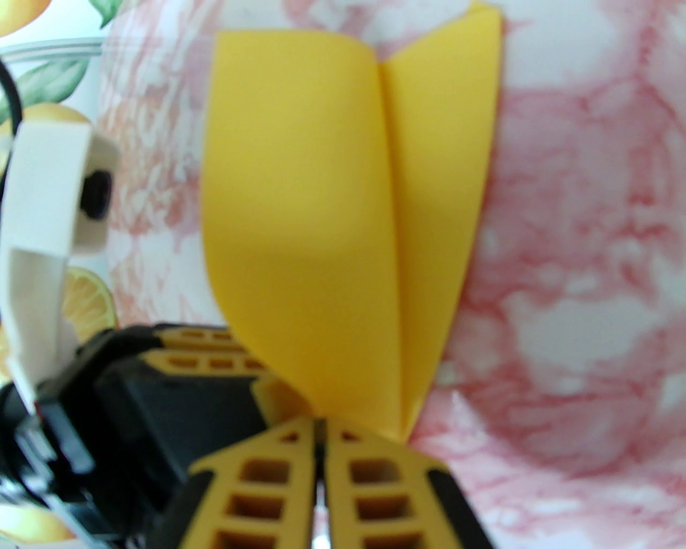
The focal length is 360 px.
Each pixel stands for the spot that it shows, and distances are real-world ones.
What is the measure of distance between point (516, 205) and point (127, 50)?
41.4 cm

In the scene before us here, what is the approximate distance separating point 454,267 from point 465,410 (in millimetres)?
44

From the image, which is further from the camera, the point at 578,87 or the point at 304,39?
the point at 304,39

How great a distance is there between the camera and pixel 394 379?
0.10 metres

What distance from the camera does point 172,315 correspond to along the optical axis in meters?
0.26

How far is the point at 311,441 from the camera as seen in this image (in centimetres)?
7.4

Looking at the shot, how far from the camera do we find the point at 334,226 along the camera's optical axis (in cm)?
8.4

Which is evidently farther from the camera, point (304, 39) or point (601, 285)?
point (304, 39)

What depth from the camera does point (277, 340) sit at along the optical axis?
86 millimetres

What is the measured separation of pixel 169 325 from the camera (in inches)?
5.40

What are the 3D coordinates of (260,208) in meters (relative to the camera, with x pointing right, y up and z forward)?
(-0.015, 0.012, 0.081)

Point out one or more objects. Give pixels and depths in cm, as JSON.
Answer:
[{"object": "paper", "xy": [312, 213], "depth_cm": 8.2}]

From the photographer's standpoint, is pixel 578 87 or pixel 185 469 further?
pixel 185 469

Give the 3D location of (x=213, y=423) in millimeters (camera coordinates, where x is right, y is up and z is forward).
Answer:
(-30, -44, 85)

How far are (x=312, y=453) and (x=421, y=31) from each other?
109mm

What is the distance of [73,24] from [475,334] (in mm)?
721

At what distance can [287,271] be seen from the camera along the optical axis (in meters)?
0.08

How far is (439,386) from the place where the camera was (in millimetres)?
98
